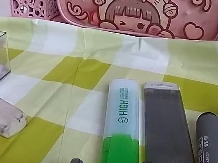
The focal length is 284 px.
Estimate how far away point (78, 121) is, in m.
0.22
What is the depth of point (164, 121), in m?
0.21
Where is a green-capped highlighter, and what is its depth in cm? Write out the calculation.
Pixel: (120, 142)
Edge pixels: (102, 137), (139, 139)
Size in pixels = √((139 - 102)² + (139 - 137)²) = 37 px
Physical size ≈ 2.4 cm
Distance from the camera = focal length × physical size / size in pixels = 284 × 2.4 / 37 = 18.4 cm
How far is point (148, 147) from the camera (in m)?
0.19
